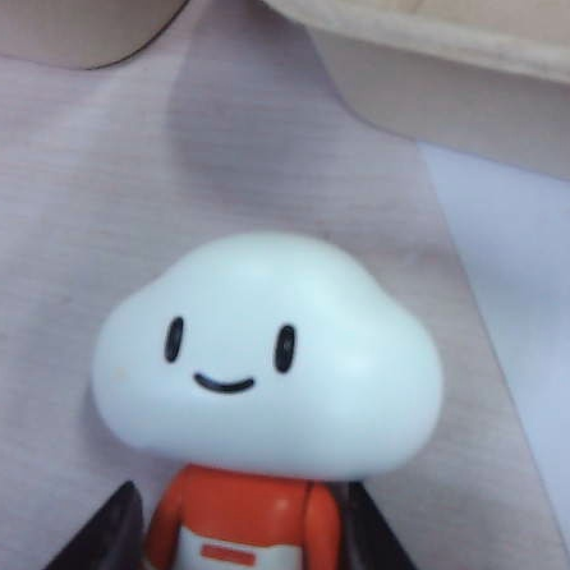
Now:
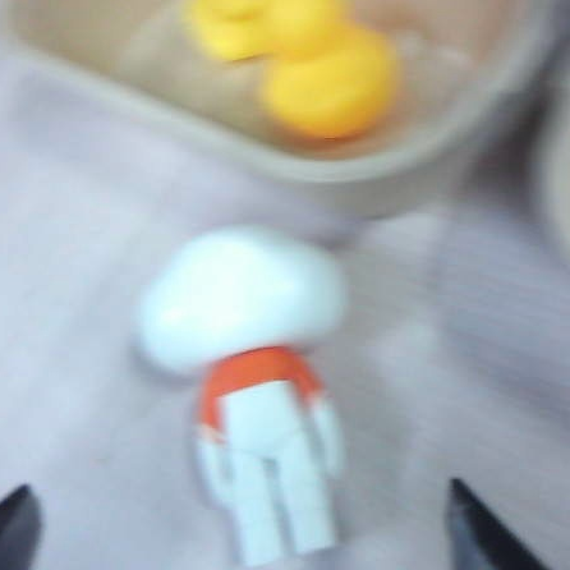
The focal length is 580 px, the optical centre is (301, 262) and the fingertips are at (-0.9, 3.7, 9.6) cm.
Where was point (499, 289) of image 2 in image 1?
[246, 114]
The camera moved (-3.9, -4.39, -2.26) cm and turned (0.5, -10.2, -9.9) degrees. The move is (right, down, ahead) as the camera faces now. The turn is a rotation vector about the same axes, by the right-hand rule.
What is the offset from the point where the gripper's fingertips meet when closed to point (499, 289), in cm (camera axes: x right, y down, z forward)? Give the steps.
Match in image 1: (246, 114)
Lens distortion: small
With the camera's turn undone = (246, 114) rotated by (-0.5, 10.2, 9.9) degrees = (375, 121)
Shift in y = 121 - 289 = -168 px
Pixels from centre = 121 - 262 = -141 px
Depth = (focal length × move down - pixels from centre × move ahead) / shift = (580 × (-4.39) - (-141) × (-2.26)) / (-168) = (-2546.2 - 318.66) / (-168) = -2864.86 / (-168) = 17.1 cm
Right of the camera = (x - centre x) × depth / focal length = (499 - 301) × 17.1 / 580 = 5.8 cm
Down from the camera = (y - centre y) × depth / focal length = (289 - 262) × 17.1 / 580 = 0.8 cm
From the fingertips = (right, down, depth) - fingertips = (5.8, 0.8, 17.1) - (-0.9, 3.7, 9.6) = (6.7, -2.9, 7.5) cm
Between the fingers? no
